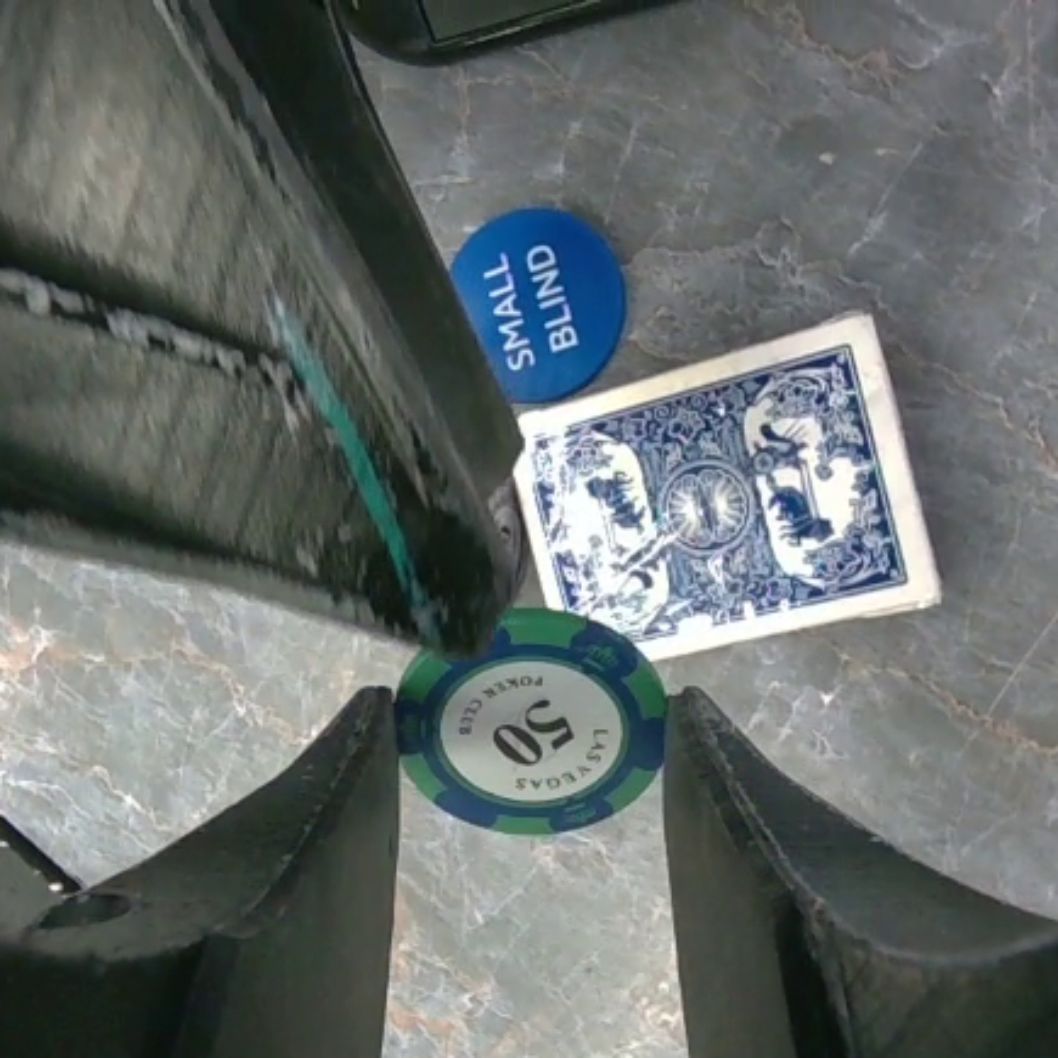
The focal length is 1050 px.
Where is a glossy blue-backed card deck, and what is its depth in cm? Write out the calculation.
Pixel: (713, 480)
Endpoints: (534, 547), (905, 457)
Span in the image = √((905 − 534)² + (547 − 457)²) = 382 px
Real span ≈ 8.8 cm
Distance from the camera = focal length × real span ÷ span in the image = 1050 × 8.8 ÷ 382 = 24.2 cm
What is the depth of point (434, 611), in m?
0.117
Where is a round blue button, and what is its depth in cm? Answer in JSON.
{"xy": [533, 266], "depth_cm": 26.6}
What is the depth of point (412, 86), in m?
0.274
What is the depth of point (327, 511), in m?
0.111
